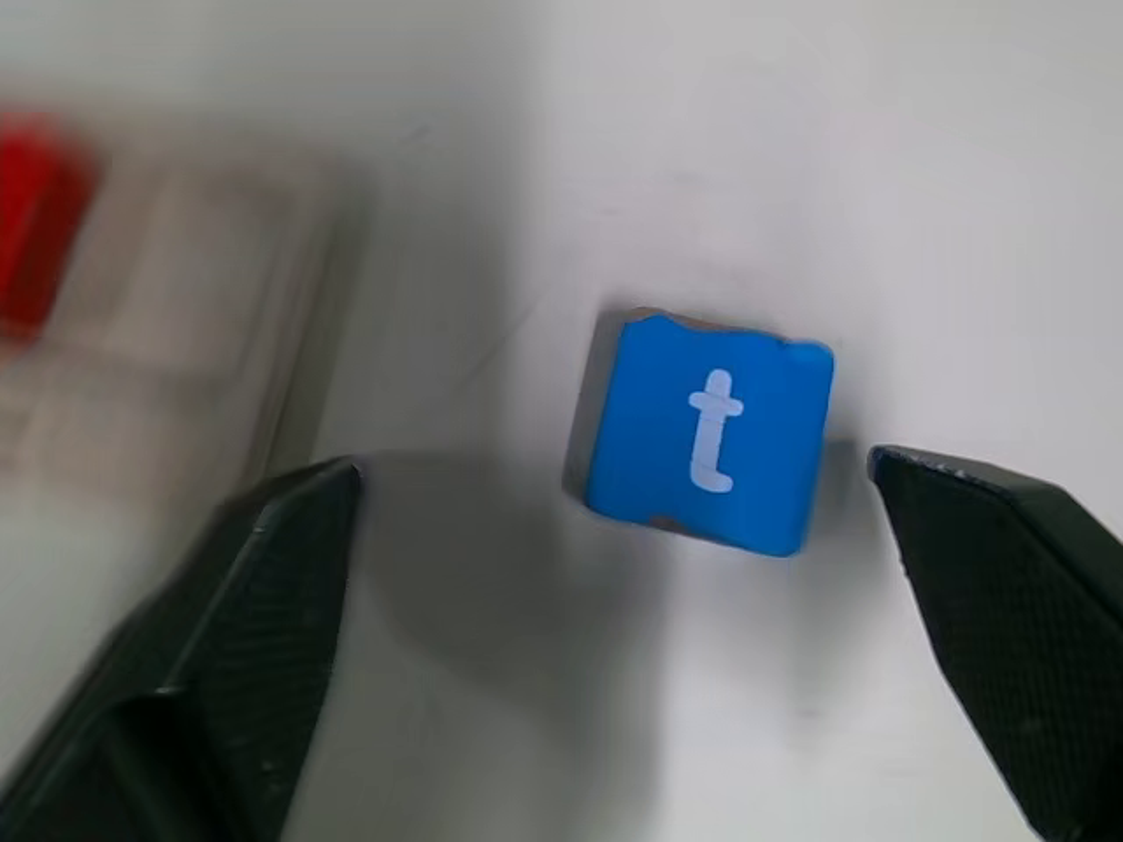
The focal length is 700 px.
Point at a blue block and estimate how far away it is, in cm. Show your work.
Pixel: (708, 451)
Opposite edges: (604, 413), (819, 454)
Apparent span = √((819 - 604)² + (454 - 413)²) = 219 px
Real span ≈ 3.3 cm
Distance from the camera = focal length × real span / apparent span = 700 × 3.3 / 219 = 10.5 cm
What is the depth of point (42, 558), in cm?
10.2
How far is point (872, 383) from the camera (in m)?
0.116
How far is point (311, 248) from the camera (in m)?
0.112
